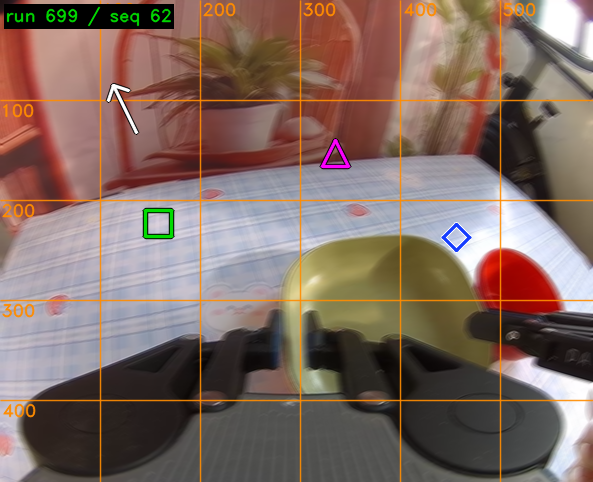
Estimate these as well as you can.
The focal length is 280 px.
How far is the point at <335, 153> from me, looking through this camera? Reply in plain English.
That's 56.3 cm.

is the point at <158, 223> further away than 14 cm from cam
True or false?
True

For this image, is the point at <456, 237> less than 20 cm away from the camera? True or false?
False

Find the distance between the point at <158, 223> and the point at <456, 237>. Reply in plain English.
Straight line: 36.9 cm.

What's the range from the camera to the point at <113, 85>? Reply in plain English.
It's about 29.5 cm away.

